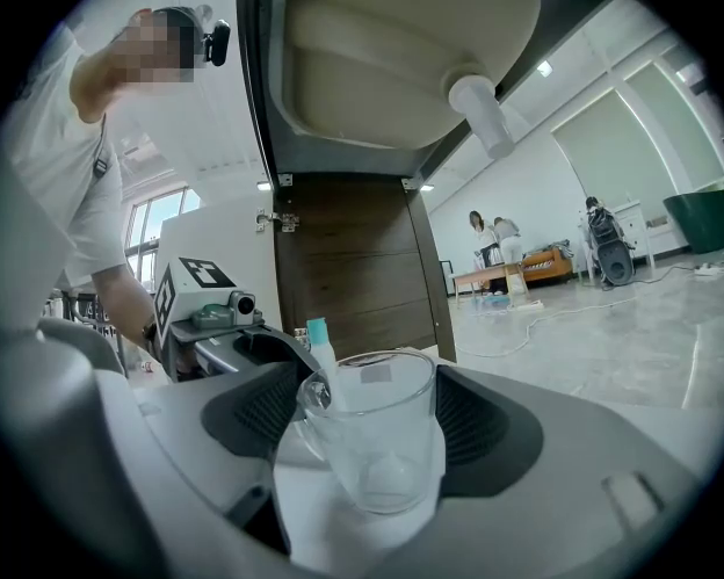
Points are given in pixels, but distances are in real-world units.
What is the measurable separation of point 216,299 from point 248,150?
328.1 centimetres

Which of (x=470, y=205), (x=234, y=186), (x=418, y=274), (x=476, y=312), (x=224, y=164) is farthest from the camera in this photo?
(x=470, y=205)

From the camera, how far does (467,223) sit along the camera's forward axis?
152.24 inches

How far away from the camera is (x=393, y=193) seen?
0.50 metres

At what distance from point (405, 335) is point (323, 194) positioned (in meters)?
0.45

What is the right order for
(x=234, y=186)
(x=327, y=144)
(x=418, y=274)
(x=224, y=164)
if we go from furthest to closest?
(x=234, y=186)
(x=224, y=164)
(x=418, y=274)
(x=327, y=144)

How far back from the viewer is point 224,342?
0.13 metres

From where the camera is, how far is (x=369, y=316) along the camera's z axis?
0.44 meters

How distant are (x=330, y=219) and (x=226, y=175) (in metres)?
3.19

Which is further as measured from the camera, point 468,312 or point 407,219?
point 468,312

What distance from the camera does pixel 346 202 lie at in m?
0.46

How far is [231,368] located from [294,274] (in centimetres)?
31.1

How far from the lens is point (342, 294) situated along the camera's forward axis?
1.398 ft

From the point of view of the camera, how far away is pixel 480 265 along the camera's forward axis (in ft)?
7.29

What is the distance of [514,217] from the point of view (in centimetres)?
268.5

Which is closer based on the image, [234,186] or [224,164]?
[224,164]

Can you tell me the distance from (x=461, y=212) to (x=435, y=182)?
1.05 meters

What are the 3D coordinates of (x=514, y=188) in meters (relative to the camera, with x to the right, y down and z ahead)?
(3.039, -1.982, 2.507)

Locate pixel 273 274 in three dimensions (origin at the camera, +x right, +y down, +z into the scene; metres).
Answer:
(-0.197, -0.032, 0.367)

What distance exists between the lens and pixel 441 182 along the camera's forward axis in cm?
365.7

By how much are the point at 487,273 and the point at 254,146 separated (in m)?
3.68

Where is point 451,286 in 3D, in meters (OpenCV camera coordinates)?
(2.542, -0.085, 4.645)

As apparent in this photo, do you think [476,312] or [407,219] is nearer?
[407,219]
